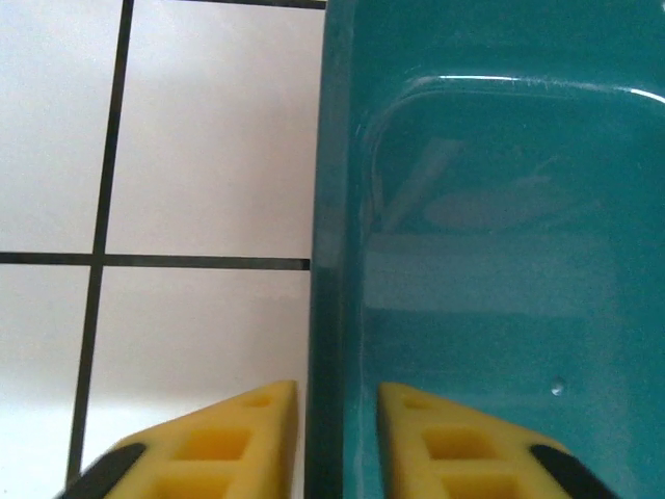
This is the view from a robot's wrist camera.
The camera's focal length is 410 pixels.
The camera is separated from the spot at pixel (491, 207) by 15.2 centimeters.
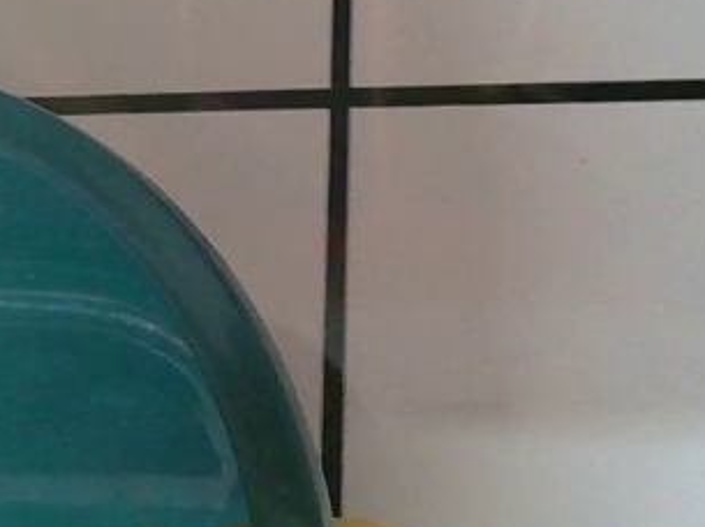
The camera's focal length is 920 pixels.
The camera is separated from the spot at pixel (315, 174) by 16.5 centimeters.
